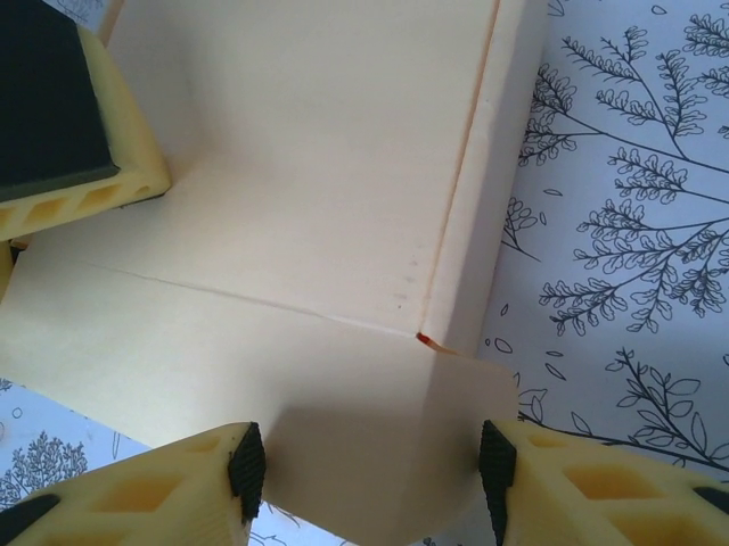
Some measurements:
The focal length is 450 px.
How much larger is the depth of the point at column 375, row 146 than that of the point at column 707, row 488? about 41 millimeters
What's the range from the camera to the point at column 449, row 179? about 94 millimeters
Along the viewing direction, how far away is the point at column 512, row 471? about 77 millimeters
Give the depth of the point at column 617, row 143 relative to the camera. about 120 millimeters
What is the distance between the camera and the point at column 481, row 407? about 101 millimeters
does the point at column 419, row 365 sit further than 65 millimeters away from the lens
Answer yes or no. yes
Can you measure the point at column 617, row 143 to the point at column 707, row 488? about 89 millimeters
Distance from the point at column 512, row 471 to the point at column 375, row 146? about 73 millimeters
